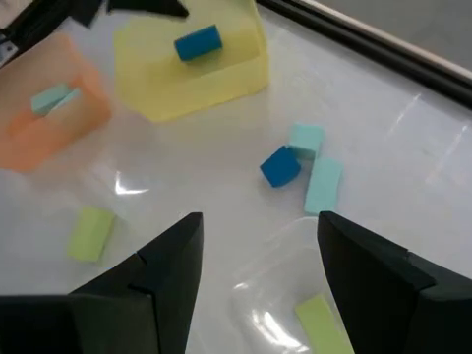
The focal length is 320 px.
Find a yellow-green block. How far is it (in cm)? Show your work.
Location: (92, 231)
Edge pixels: (81, 260), (99, 209)
Span in the image = sqrt((99 - 81)**2 + (260 - 209)**2) = 54 px
Actual span ~ 6.0 cm
Depth = focal length * actual span / span in the image = 320 * 6.0 / 54 = 35.6 cm
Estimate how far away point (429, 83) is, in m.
0.353
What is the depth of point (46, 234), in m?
0.419
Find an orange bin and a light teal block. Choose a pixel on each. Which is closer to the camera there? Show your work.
Orange bin: pixel (27, 77), depth ~ 46.7 cm
Light teal block: pixel (322, 197), depth ~ 33.2 cm
Depths: 33.2 < 46.7
Closer to the camera: light teal block
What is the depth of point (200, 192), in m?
0.385
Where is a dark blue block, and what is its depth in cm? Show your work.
Location: (280, 167)
Edge pixels: (266, 177), (294, 157)
Span in the image = sqrt((294 - 266)**2 + (177 - 157)**2) = 34 px
Actual span ~ 3.7 cm
Depth = focal length * actual span / span in the image = 320 * 3.7 / 34 = 34.8 cm
